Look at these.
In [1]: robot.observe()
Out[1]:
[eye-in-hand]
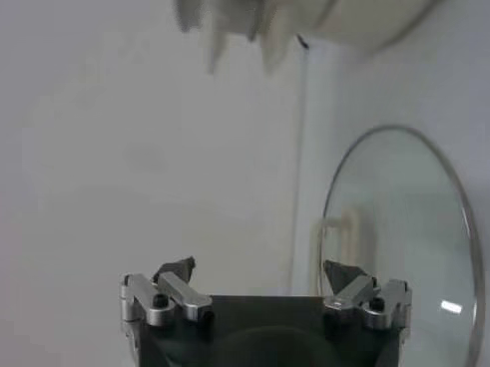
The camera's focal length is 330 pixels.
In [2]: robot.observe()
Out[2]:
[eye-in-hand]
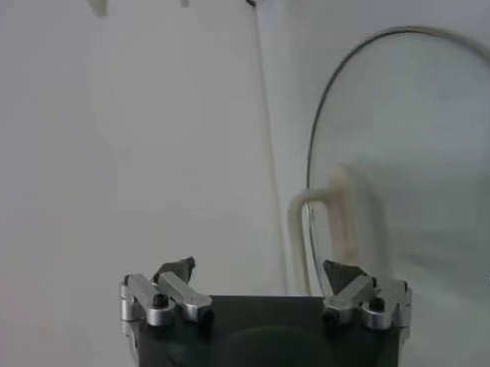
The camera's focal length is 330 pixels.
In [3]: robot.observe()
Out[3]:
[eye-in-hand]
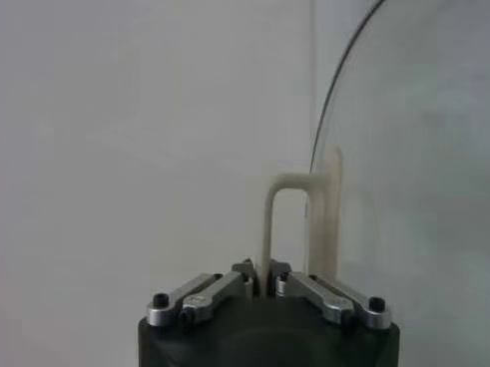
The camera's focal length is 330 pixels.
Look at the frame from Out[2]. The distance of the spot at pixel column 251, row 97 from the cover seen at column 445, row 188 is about 0.404 meters.
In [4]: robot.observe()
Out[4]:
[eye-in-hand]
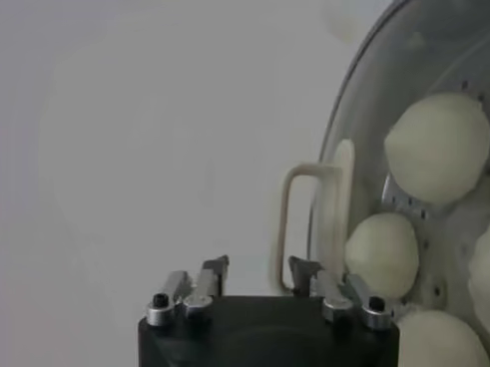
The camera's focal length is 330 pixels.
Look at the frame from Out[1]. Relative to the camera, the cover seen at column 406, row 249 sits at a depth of 0.300 meters.
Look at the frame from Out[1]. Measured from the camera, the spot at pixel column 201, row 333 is 0.138 meters away.
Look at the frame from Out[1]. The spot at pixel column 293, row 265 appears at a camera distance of 0.635 meters.
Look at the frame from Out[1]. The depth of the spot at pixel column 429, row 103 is 0.280 meters.
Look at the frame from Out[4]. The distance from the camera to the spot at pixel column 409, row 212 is 0.283 meters.
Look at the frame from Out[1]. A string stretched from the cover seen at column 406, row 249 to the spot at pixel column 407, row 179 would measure 0.065 meters.
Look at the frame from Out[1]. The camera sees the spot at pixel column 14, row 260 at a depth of 0.596 meters.
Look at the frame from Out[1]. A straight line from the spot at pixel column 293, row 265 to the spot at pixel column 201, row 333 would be 0.519 meters long.
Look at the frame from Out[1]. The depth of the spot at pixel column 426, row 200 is 0.277 meters.
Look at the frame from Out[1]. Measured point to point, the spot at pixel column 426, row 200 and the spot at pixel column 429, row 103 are 0.083 meters apart.
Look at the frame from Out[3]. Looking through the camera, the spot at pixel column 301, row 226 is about 0.536 meters away.
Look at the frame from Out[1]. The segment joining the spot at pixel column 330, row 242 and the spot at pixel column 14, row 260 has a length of 0.562 meters.
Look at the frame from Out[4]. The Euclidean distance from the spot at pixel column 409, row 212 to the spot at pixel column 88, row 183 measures 0.472 meters.
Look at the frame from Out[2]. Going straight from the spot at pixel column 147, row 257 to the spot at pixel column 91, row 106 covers 0.251 meters.
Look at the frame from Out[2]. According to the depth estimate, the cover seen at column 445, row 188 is 0.178 meters from the camera.
